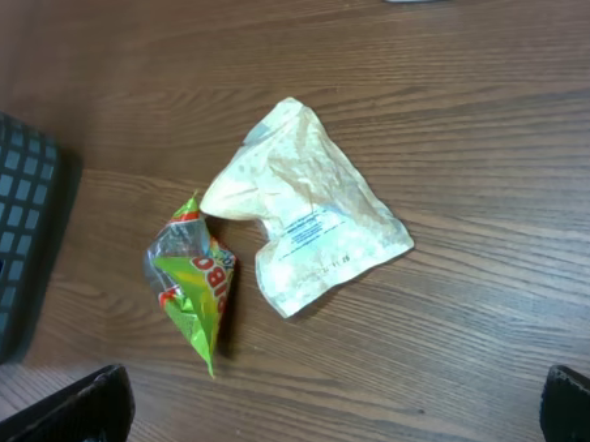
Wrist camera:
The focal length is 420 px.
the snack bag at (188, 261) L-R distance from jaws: Left by 143mm
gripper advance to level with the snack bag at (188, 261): 288mm
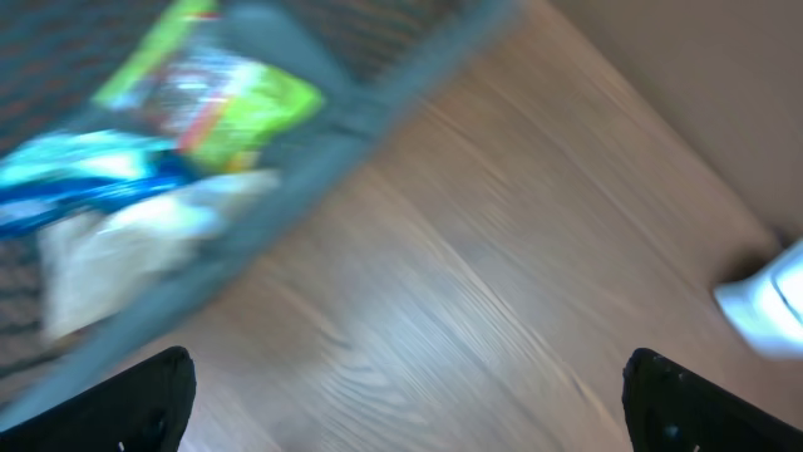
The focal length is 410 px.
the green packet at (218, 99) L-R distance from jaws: Left by 197mm
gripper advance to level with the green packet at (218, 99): 375mm
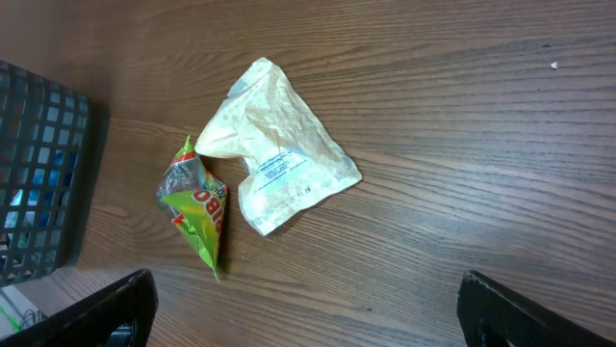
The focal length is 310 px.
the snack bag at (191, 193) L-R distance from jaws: Left by 144mm
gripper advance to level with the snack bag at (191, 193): 269mm
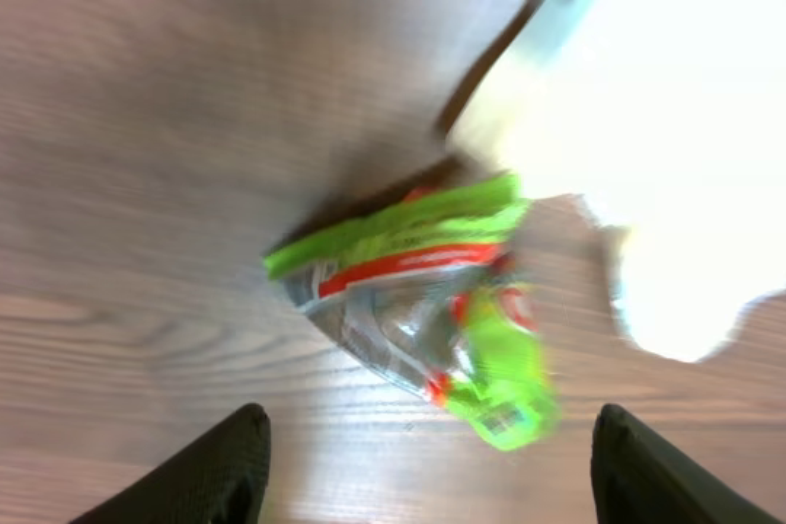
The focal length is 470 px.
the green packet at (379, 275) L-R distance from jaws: Left by 19mm
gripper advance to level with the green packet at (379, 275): 113mm
